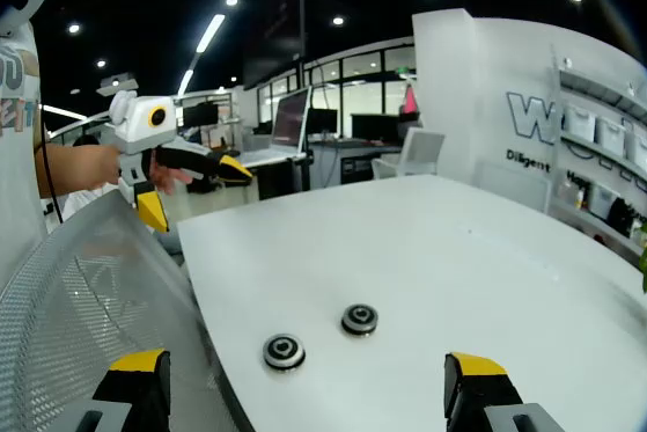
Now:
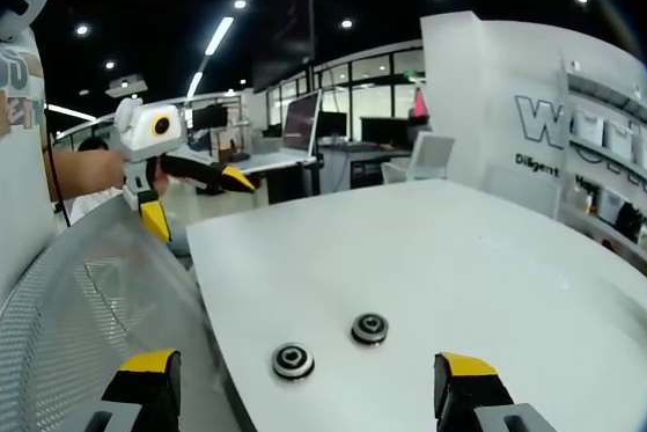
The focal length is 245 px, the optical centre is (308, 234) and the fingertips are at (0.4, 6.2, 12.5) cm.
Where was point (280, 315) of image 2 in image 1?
[271, 308]
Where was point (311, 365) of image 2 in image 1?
[302, 355]
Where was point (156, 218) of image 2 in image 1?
[153, 208]
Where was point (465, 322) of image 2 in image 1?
[456, 314]
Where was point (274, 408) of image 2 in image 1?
[267, 399]
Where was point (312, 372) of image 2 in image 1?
[303, 362]
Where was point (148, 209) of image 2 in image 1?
[145, 199]
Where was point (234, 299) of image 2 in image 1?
[226, 293]
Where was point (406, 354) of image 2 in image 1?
[398, 345]
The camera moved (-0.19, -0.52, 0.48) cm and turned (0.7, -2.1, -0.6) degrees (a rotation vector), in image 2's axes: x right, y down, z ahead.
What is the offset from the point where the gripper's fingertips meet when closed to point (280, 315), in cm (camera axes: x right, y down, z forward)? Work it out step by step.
Same point in image 1: (271, 308)
Lens distortion: small
With the camera's turn undone = (271, 308) rotated by (-0.7, 2.1, 0.6) degrees = (279, 311)
Disparity in y = 311 - 315 = -4 px, too small to triangulate
Depth by eye ≈ 30.7 cm
Right of the camera ≈ -3.6 cm
Down from the camera ≈ 10.5 cm
Offset = (right, down, depth) - fingertips = (-3.6, 10.5, 30.7) - (0.4, 6.2, 12.5) = (-4.0, 4.3, 18.2) cm
Is that point where the fingertips would close? no
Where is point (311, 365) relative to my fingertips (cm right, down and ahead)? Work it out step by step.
Same point in image 1: (302, 355)
Lens distortion: too large to triangulate
Depth by eye ≈ 22.2 cm
Right of the camera ≈ 0.4 cm
Down from the camera ≈ 13.1 cm
Offset = (right, down, depth) - fingertips = (0.4, 13.1, 22.2) - (0.4, 6.2, 12.5) = (0.0, 6.9, 9.7) cm
Is that point where the fingertips would close? no
